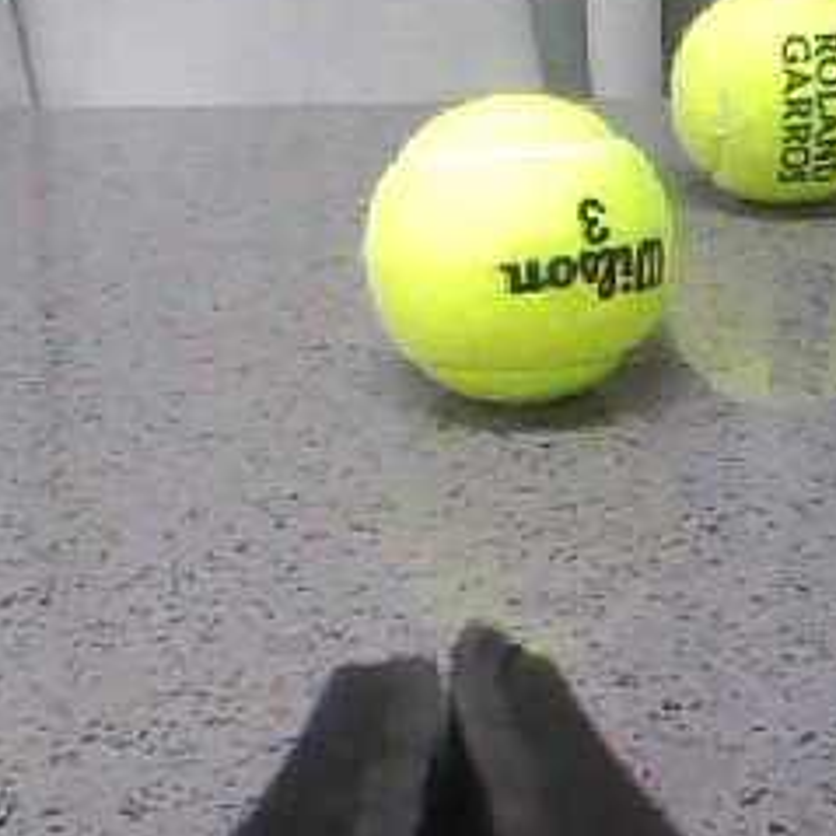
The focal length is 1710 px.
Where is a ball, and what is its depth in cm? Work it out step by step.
Location: (519, 222)
Edges: (365, 248), (669, 248)
Size in pixels = 669 − 365 = 304 px
Actual size ≈ 6.4 cm
Distance from the camera = focal length × actual size ÷ size in pixels = 1710 × 6.4 ÷ 304 = 36.0 cm
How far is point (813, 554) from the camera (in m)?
0.318
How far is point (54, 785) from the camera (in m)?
0.264
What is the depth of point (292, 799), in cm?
9.8
